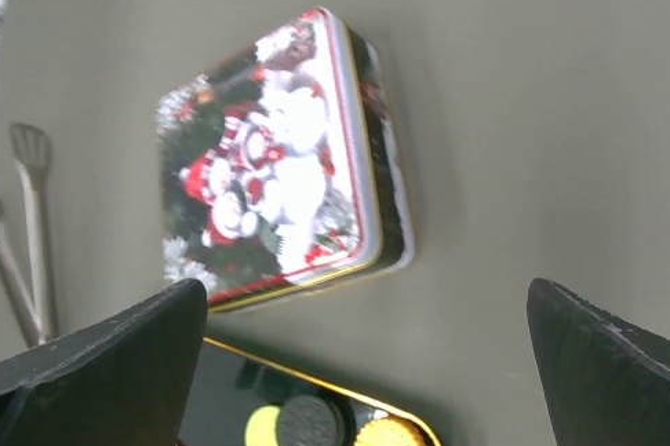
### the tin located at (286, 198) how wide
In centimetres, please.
17.2cm

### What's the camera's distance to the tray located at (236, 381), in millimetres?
405mm

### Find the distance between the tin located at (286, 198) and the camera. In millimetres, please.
327mm

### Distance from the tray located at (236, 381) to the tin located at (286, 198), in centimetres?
16.4cm

